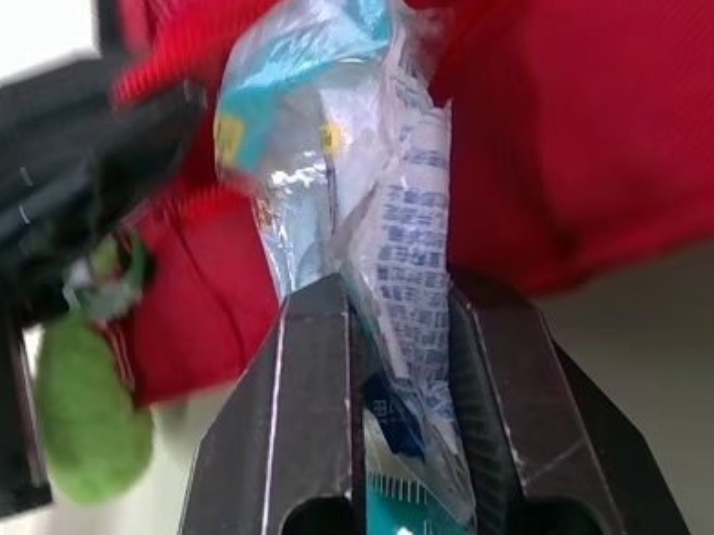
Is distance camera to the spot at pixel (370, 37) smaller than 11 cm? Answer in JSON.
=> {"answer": true}
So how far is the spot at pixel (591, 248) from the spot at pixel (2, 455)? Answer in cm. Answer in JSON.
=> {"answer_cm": 12.7}
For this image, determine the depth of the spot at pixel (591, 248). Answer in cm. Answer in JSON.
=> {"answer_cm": 8.7}
